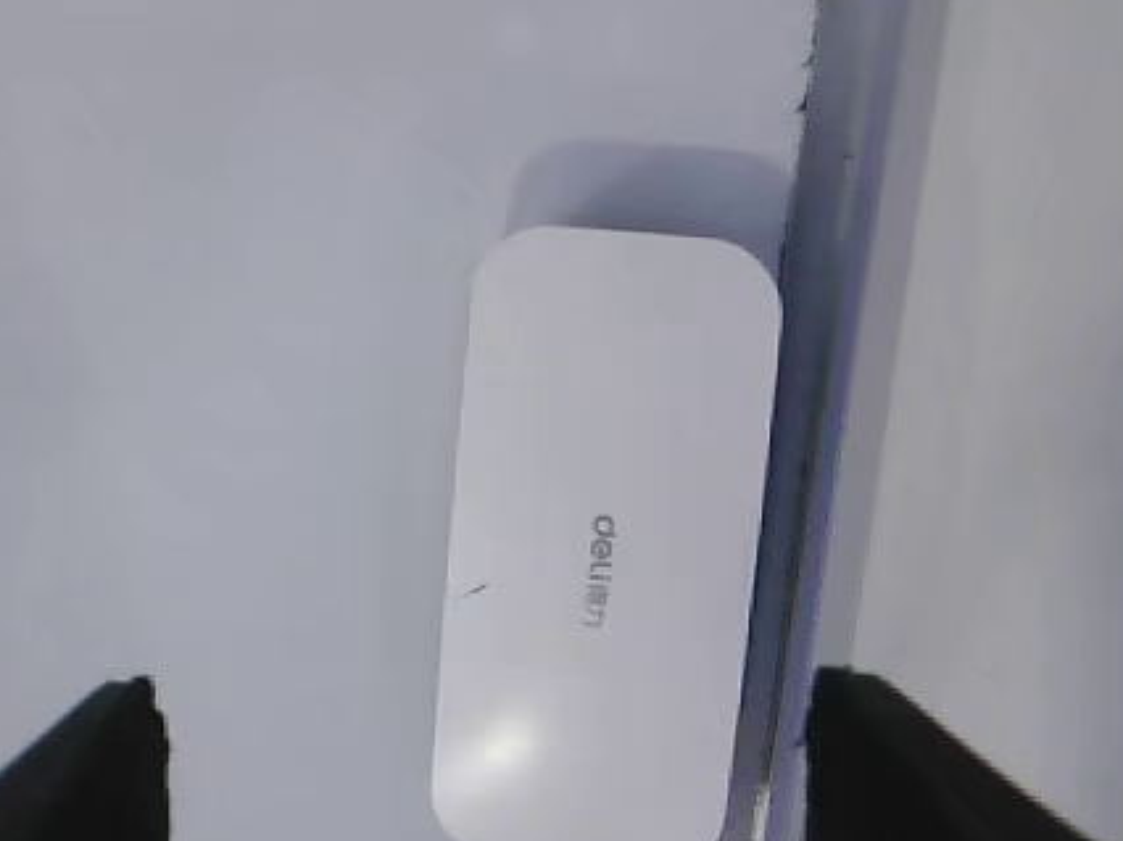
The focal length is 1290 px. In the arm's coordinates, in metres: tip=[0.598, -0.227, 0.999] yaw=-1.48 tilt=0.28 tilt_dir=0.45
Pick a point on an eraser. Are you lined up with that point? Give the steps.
Eraser: at (602, 578)
Spot straight below the gripper: (533, 498)
Offset right in the picture: about 0.015 m
Offset up in the picture: about -0.015 m
Picture right, in the arm's axes = (cos(yaw), sin(yaw)) = (cos(-1.48), sin(-1.48)) = (0.091, -0.996)
Picture up, in the arm's axes = (-sin(yaw), cos(yaw)) = (0.996, 0.091)
Move = offset right * picture right + offset up * picture up = 0.015 * (0.091, -0.996) + (-0.015) * (0.996, 0.091) = (-0.014, -0.016) m
Target = tip + move = (0.598, -0.227) + (-0.014, -0.016) = (0.584, -0.243) m
Distance to move = sqrt((-0.014)^2 + (-0.016)^2) = 0.021 m
Lined up (within 0.02 m)? 0.021 >= 0.02, so no
